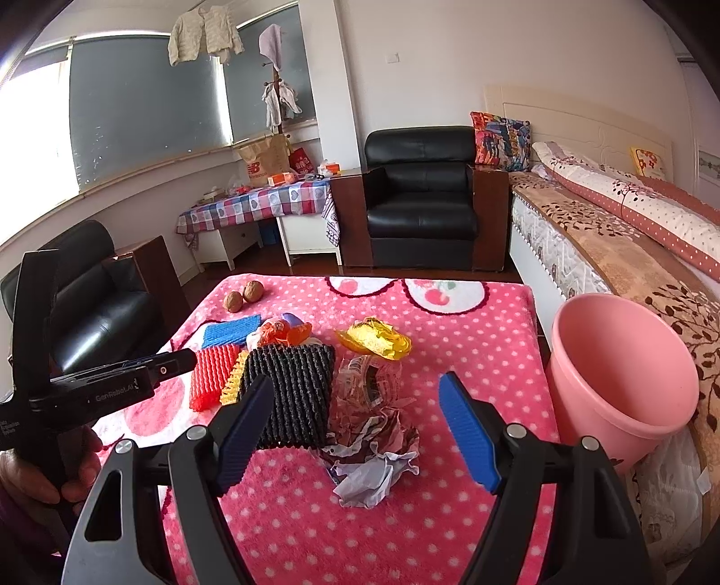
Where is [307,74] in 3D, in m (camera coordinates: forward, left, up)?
(1.534, 0.384, 1.748)

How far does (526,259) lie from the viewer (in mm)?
1006

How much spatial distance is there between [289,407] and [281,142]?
80.73 inches

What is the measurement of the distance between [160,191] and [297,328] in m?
2.030

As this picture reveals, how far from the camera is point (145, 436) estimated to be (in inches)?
8.51

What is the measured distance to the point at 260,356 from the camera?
0.232 meters

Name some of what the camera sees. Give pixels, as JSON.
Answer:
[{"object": "black net", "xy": [293, 392]}, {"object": "bed", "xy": [630, 252]}, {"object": "pink bucket", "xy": [621, 383]}]

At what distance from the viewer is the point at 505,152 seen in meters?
1.307

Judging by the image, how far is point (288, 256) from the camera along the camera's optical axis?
1755mm

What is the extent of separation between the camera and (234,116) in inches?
76.20

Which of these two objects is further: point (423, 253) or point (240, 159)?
point (240, 159)

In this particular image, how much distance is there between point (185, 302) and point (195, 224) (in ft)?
2.970

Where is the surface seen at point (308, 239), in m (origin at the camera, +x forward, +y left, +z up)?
(1.633, 0.297, 0.403)

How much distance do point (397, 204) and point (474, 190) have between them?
0.414 metres

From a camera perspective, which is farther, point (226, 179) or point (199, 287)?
point (226, 179)

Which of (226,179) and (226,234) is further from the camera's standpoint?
(226,179)

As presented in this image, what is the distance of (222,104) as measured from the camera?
1845mm

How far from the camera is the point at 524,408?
0.200 m
